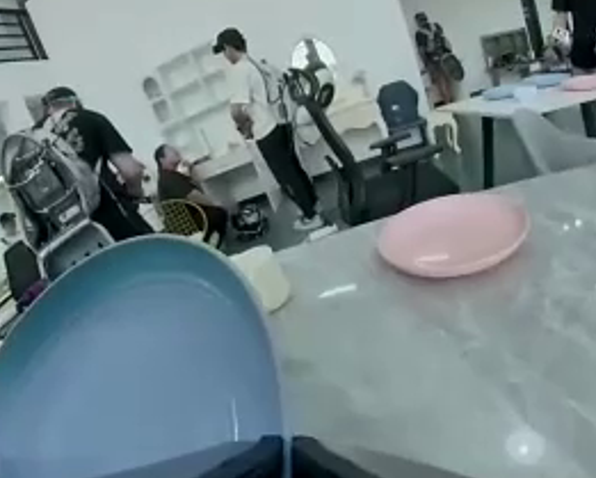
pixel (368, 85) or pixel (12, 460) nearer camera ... Pixel (12, 460).
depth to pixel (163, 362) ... 166 millimetres.
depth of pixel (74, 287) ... 209 millimetres.
